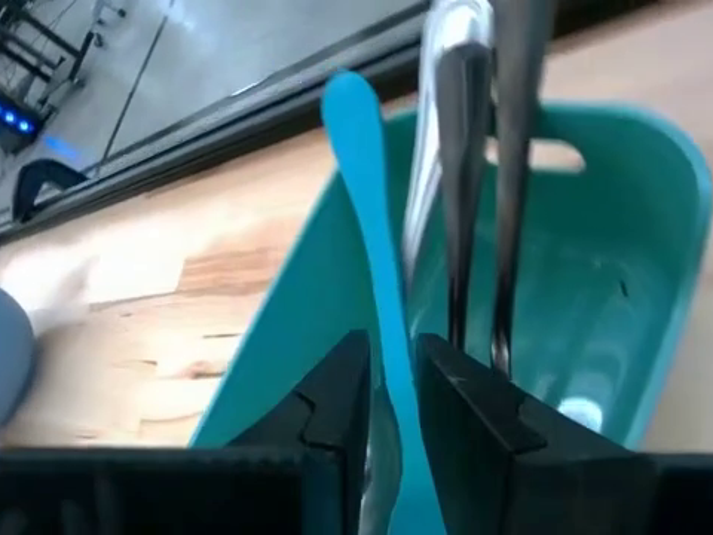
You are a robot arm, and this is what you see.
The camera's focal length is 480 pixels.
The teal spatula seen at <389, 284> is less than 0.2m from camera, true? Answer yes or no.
yes
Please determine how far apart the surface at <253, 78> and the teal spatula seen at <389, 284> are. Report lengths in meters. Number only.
2.5
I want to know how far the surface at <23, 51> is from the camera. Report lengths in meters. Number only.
4.2
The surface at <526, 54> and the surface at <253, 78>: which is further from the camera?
surface at <253, 78>
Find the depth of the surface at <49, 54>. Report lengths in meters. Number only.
4.3
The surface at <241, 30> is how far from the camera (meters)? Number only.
2.7
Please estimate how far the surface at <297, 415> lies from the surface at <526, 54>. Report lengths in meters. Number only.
0.1
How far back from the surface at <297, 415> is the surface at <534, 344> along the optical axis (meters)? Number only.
0.1
